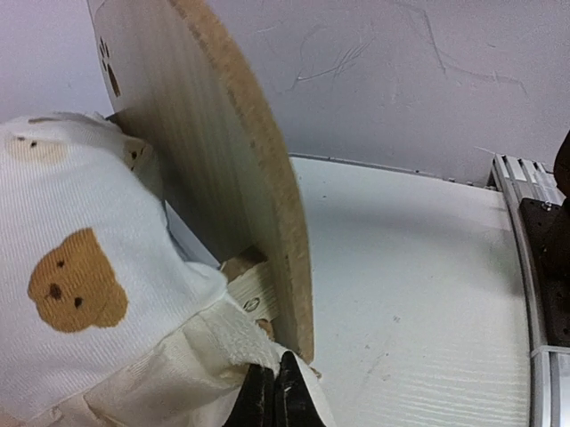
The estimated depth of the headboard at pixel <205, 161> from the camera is 14.5 centimetres.
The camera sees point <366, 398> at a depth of 18.3 centimetres.
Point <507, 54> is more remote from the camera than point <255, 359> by 18.6 centimetres.
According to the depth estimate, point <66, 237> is 9.2 centimetres from the camera.
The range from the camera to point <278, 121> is 47.0 centimetres.
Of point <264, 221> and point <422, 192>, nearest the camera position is point <264, 221>.
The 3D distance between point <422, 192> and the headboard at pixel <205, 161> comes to 30.4 centimetres.
